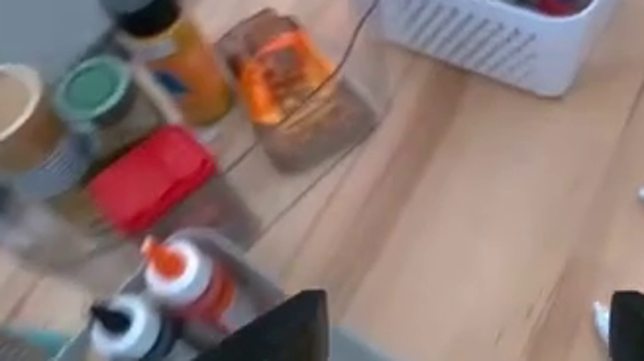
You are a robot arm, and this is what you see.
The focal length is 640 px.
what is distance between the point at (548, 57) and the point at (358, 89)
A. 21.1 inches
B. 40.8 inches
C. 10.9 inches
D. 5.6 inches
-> D.
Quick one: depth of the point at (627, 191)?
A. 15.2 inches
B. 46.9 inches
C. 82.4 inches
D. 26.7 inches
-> A.
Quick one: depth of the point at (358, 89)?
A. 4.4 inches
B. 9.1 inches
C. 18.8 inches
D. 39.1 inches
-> C.
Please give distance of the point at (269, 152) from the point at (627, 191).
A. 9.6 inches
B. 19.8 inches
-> A.
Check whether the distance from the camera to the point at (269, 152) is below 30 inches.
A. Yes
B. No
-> A.
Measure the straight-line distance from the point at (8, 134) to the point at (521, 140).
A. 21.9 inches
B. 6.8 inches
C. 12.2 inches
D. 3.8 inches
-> C.
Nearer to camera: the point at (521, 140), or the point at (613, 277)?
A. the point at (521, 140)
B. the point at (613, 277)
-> B.
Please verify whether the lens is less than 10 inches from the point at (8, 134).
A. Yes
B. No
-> B.
